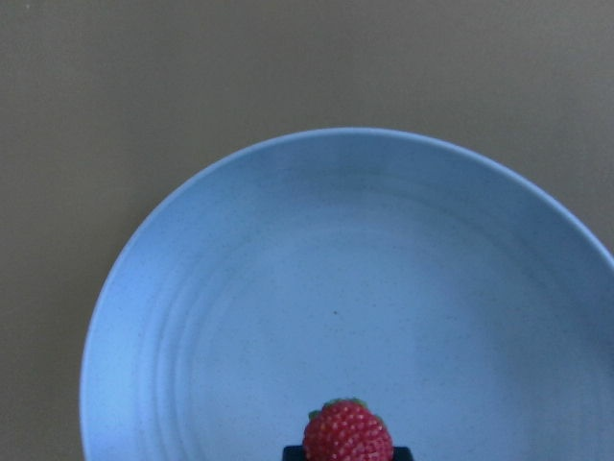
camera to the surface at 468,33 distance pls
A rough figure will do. 0.18 m
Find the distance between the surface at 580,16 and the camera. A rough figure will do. 0.18 m
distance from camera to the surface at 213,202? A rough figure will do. 0.19 m
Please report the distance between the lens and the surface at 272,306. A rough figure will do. 0.20 m
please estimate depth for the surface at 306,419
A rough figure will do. 0.20 m
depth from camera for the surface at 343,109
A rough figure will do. 0.20 m
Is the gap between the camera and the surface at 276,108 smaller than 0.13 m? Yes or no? no
